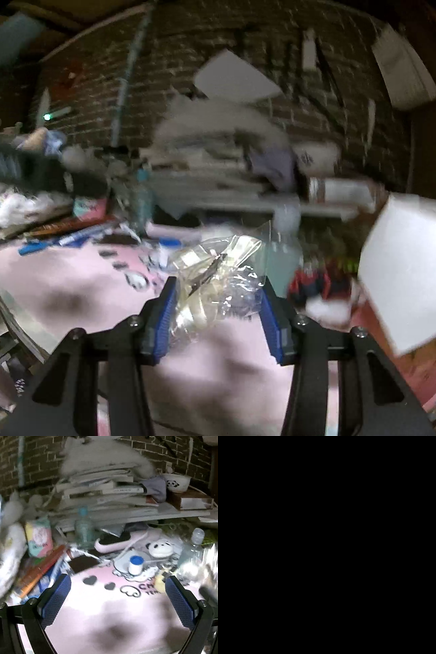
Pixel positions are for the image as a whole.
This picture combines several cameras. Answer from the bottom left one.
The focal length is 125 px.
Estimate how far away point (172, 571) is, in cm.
23.4
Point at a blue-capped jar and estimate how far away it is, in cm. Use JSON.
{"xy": [135, 565], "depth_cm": 24.2}
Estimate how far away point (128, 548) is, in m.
0.320
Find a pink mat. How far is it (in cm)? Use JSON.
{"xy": [116, 622], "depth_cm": 17.0}
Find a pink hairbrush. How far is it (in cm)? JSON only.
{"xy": [115, 541], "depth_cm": 31.1}
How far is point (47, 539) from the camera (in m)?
0.281
